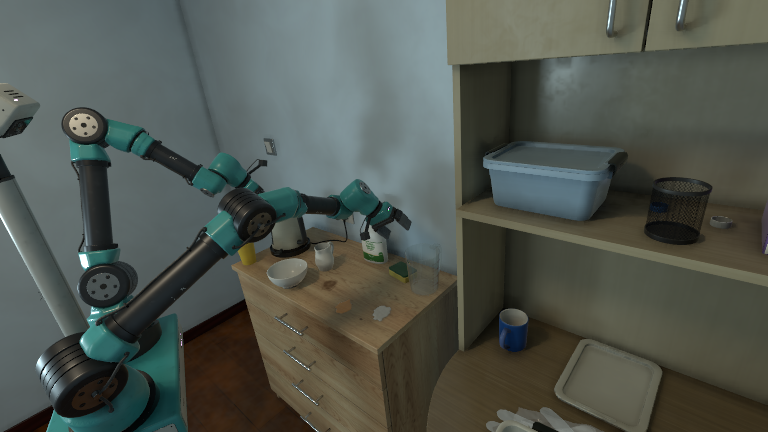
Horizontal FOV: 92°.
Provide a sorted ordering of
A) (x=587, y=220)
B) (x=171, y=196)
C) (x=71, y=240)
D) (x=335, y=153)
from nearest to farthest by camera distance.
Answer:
(x=587, y=220) < (x=335, y=153) < (x=71, y=240) < (x=171, y=196)

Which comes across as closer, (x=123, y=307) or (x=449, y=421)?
(x=123, y=307)

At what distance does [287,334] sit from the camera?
150.1 centimetres

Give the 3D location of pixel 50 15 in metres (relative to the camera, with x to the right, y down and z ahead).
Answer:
(-1.469, -0.883, 1.654)

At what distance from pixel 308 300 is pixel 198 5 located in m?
1.624

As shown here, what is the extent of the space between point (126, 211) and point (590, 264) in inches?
86.23

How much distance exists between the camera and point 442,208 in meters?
1.310

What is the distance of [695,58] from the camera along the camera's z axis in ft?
2.394

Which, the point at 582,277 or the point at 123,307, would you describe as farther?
the point at 582,277

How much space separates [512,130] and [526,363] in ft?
2.102

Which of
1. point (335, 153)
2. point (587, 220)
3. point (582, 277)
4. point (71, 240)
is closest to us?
point (587, 220)

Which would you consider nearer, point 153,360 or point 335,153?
point 153,360

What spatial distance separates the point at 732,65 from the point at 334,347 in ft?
4.035

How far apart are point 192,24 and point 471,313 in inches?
80.46

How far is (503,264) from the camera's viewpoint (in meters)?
1.187

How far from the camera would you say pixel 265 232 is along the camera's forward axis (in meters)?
0.947

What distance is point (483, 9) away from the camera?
27.46 inches

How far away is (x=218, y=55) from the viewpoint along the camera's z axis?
194.0 centimetres

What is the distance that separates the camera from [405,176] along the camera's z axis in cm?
137.2

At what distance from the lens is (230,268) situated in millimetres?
2536

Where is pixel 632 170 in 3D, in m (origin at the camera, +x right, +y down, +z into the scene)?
(0.574, -0.105, 0.868)

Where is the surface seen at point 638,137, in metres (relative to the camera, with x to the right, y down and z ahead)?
(0.568, -0.175, 0.837)

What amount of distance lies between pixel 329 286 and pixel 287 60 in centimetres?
96.0
